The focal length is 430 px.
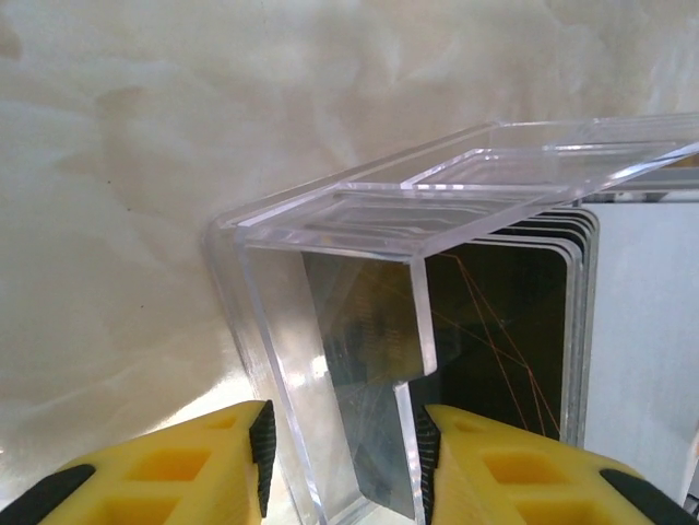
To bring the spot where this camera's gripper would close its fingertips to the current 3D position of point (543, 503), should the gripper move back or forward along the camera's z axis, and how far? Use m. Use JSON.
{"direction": "back", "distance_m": 0.037}

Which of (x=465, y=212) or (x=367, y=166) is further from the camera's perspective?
(x=367, y=166)

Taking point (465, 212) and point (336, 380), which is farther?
point (336, 380)

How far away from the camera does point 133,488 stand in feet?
0.188

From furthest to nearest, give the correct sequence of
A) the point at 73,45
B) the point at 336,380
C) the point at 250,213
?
the point at 336,380
the point at 250,213
the point at 73,45

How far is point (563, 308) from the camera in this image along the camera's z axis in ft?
0.236

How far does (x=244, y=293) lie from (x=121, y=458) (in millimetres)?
43

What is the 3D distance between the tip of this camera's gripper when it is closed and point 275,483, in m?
0.042

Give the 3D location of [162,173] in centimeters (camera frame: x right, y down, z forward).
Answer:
(-3.5, -1.8, 8.3)

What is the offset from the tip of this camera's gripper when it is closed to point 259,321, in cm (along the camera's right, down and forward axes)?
(-2.1, -2.1, 1.0)

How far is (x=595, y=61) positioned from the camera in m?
0.157

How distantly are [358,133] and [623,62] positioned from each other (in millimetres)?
131

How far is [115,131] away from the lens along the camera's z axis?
3.04 inches

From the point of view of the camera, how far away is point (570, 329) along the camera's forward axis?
0.240ft

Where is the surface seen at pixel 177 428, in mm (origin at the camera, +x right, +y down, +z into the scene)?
(-29, 29, 76)

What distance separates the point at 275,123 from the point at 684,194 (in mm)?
82

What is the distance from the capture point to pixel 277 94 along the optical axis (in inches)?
3.64

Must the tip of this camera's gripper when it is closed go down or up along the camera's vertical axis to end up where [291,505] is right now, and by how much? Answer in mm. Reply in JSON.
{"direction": "down", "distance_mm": 36}

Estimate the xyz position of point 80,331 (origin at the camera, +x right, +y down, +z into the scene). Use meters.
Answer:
(-0.051, 0.013, 0.082)

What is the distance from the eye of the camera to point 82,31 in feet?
0.232

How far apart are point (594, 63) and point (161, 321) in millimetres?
170

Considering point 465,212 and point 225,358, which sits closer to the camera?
point 465,212

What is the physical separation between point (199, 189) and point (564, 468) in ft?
0.267

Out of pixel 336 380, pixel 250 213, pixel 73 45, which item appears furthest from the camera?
pixel 336 380

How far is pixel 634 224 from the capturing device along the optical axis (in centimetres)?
8.2

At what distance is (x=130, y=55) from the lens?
2.97 inches

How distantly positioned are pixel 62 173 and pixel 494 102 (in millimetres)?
116
